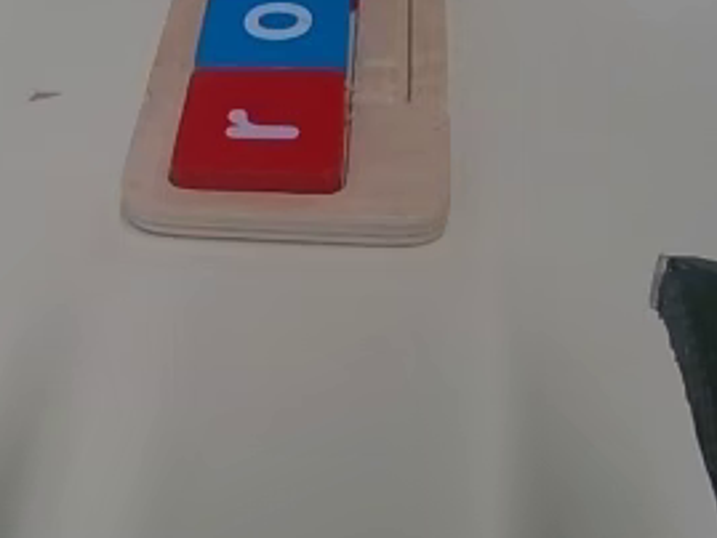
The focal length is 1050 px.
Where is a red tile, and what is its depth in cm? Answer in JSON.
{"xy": [259, 129], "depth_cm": 19.5}
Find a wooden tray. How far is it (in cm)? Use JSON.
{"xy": [395, 195], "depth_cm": 18.8}
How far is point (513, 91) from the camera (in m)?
0.208
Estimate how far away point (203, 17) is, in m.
0.219
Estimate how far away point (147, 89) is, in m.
0.216
